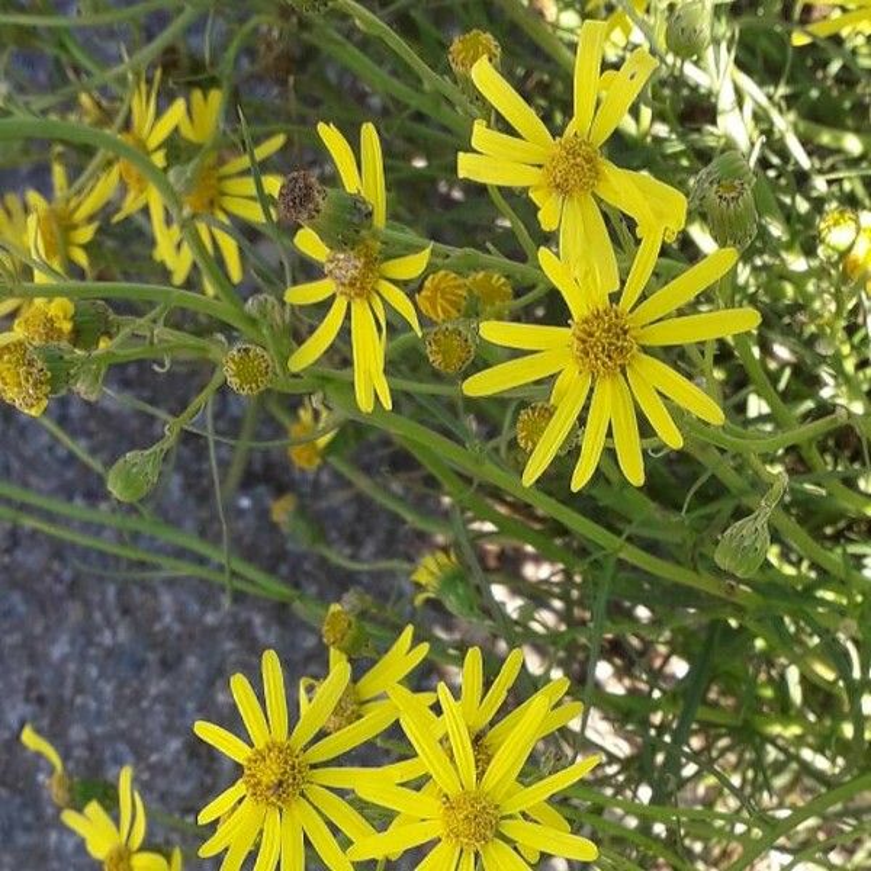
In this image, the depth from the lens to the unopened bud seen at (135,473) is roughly 17.1 cm.
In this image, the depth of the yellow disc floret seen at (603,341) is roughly 16.7 cm.
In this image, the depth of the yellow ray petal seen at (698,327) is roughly 16.2 cm.
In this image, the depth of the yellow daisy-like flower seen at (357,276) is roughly 17.2 cm.
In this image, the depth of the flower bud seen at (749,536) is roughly 16.5 cm.
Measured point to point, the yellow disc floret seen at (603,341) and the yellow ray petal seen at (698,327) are 0.9 cm apart.
